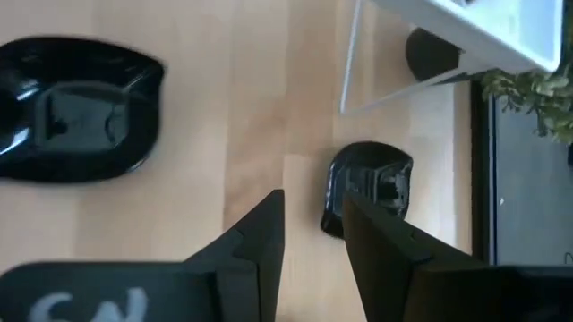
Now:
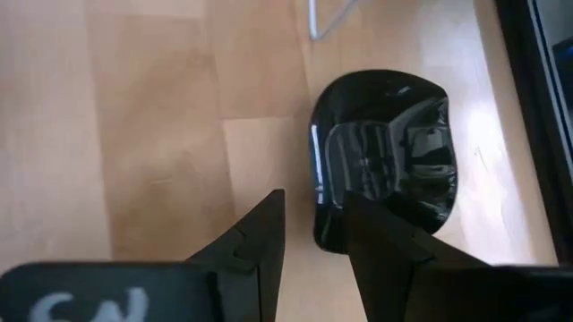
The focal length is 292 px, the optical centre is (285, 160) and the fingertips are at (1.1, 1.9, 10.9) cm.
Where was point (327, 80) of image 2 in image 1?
[346, 141]
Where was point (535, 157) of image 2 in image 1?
[471, 203]
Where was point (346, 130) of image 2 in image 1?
[350, 170]
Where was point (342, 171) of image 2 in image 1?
[342, 196]
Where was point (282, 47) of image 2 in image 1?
[322, 117]
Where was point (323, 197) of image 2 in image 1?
[328, 205]
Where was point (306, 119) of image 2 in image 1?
[329, 162]
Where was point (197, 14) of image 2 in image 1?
[280, 93]
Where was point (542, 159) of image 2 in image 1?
[475, 204]
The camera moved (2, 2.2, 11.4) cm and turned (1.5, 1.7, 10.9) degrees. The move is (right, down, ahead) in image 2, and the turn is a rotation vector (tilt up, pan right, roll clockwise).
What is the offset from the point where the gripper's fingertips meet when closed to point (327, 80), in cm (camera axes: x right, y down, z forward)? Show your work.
Same point in image 1: (346, 141)
Lens distortion: small
Corrected for the turn = (346, 141) rotated by (-1.5, -1.7, -10.9) degrees = (333, 138)
Shift in y = 138 − 80 = 58 px
Pixels from centre = 138 − 160 = -22 px
Depth = (focal length × move down − pixels from centre × move ahead) / shift = (292 × 2.2 − (-22) × 11.4) / 58 = (642.4 − (-250.8)) / 58 = 893.2 / 58 = 15.4 cm
Right of the camera = (x − centre x) × depth / focal length = (327 − 285) × 15.4 / 292 = 2.2 cm
Down from the camera = (y − centre y) × depth / focal length = (80 − 160) × 15.4 / 292 = -4.2 cm
From the fingertips = (right, down, depth) − fingertips = (2.2, -4.2, 15.4) − (1.1, 1.9, 10.9) = (1.1, -6.1, 4.5) cm
Between the fingers? no
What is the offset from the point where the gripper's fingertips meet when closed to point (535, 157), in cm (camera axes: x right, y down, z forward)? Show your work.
Same point in image 1: (471, 203)
Lens distortion: small
Corrected for the turn = (471, 203) rotated by (-1.5, -1.7, -10.9) degrees = (465, 175)
Shift in x = 465 − 535 = -70 px
Pixels from centre = 465 − 285 = 180 px
Depth = (focal length × move right − pixels from centre × move ahead) / shift = (292 × 2 − 180 × 11.4) / (-70) = (584 − 2052) / (-70) = -1468 / (-70) = 21.0 cm
Right of the camera ≈ 18.2 cm
Down from the camera ≈ -0.2 cm
From the fingertips = (right, down, depth) − fingertips = (18.2, -0.2, 21.0) − (1.1, 1.9, 10.9) = (17.1, -2.1, 10.1) cm
Between the fingers? no
